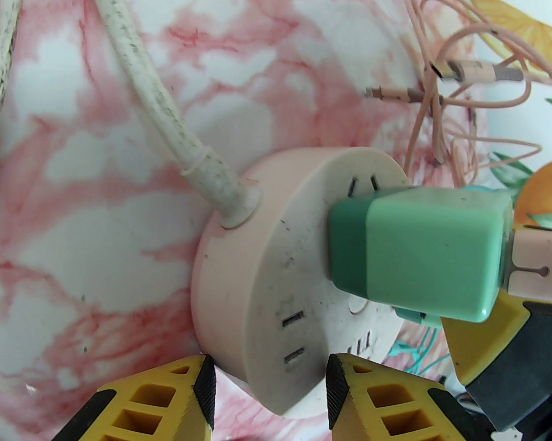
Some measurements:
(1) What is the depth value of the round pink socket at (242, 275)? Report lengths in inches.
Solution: Around 2.8 in.
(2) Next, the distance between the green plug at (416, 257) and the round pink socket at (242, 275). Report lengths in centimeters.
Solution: I get 4.3 cm.
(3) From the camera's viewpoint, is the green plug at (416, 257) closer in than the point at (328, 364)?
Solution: yes
